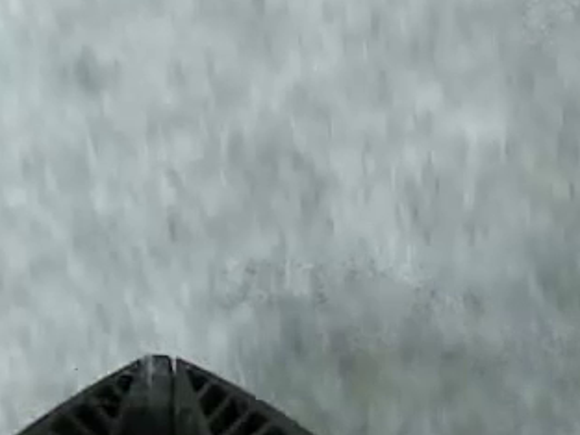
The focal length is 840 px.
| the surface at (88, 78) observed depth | 6.7 inches. |
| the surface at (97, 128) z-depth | 6.6 inches. |
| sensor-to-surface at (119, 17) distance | 6.9 inches. |
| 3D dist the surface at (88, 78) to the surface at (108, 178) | 0.9 inches. |
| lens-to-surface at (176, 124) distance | 6.6 inches. |
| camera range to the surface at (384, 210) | 6.3 inches. |
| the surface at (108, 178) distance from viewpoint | 6.5 inches. |
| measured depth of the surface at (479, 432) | 5.8 inches. |
